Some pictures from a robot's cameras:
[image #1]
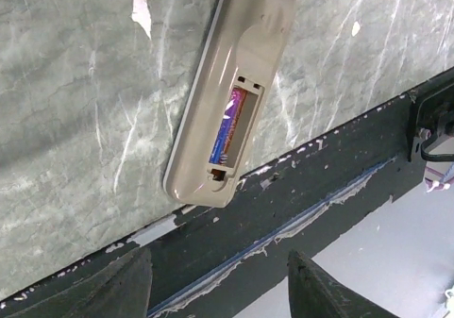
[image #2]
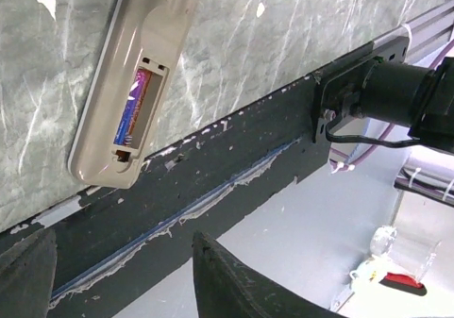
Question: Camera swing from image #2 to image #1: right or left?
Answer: left

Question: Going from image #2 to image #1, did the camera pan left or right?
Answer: left

